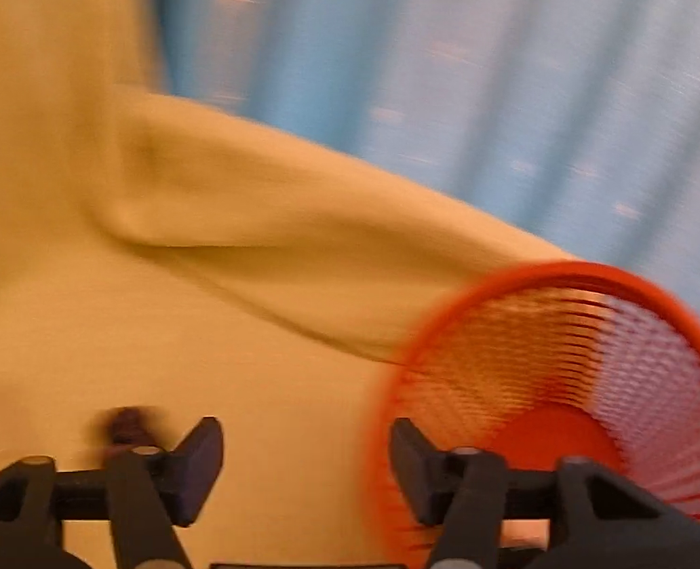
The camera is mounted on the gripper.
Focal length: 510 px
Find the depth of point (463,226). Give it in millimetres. I'd say 432 mm.
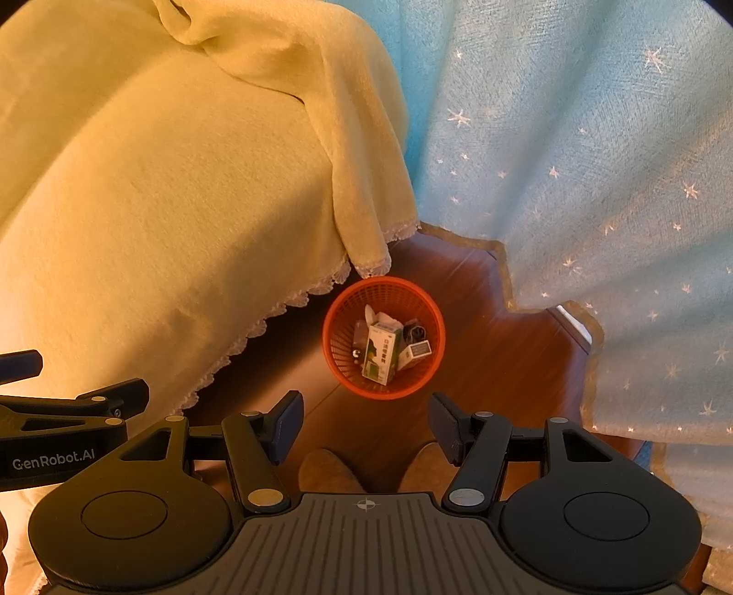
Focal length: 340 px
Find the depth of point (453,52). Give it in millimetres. I'd say 242 mm.
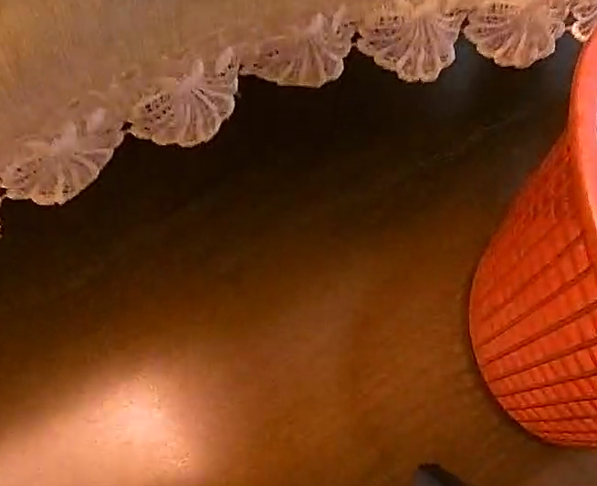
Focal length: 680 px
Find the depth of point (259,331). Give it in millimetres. I'd say 325 mm.
